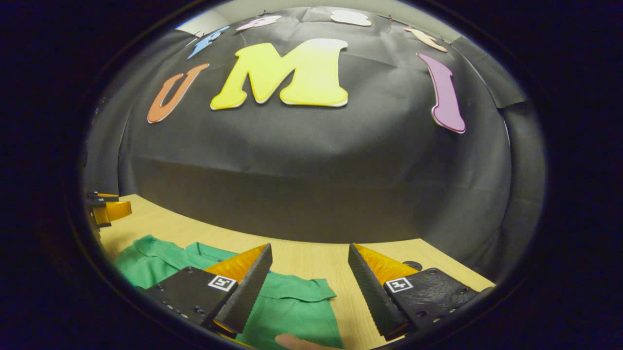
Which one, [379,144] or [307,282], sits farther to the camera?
[379,144]

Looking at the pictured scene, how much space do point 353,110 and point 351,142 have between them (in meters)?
0.082

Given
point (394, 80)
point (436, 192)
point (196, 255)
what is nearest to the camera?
point (196, 255)

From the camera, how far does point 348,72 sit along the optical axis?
28.5 cm

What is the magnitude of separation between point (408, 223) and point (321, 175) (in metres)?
0.279

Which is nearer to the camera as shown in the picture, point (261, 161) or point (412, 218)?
point (261, 161)

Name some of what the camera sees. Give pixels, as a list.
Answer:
- shirt (292, 311)

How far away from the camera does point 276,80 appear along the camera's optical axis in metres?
0.294

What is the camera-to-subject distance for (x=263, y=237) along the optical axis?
13.84 inches

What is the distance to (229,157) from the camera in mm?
296

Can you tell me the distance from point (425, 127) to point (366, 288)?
0.370 m

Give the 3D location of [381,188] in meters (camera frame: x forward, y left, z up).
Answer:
(0.313, -0.148, -0.023)

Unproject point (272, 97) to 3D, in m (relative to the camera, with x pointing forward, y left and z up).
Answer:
(0.297, 0.091, 0.210)

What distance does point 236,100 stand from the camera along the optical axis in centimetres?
29.6

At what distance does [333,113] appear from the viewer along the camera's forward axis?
29.0 cm

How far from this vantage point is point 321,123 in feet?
0.957

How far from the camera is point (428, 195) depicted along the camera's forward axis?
313 mm

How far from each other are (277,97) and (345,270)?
0.435 m
